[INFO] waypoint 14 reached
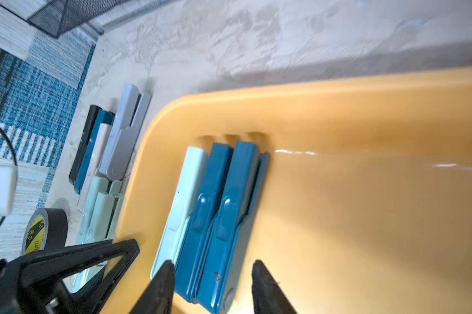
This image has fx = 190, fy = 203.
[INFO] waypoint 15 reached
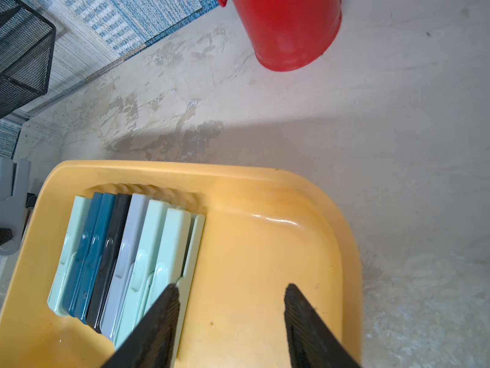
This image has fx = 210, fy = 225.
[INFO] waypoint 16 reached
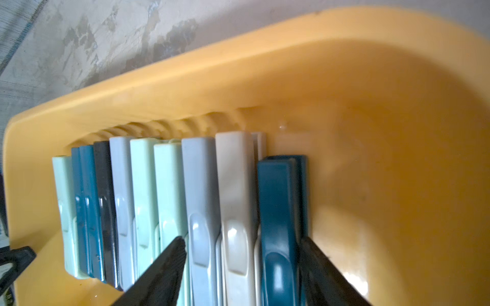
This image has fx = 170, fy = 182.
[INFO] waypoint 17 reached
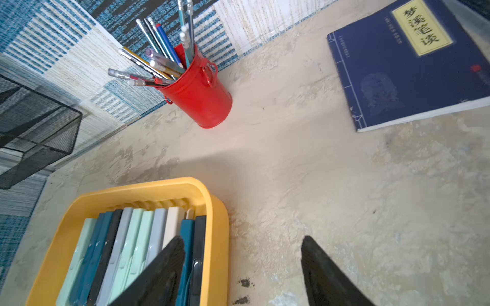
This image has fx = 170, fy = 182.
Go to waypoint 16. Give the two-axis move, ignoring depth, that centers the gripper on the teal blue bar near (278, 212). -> You'd go 0.7 inches to the right and 0.9 inches up.
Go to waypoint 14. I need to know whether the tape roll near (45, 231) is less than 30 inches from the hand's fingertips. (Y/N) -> Y
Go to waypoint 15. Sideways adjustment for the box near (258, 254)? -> Something like 0.9 inches to the right.
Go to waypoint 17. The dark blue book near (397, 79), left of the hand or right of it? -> My answer: right.
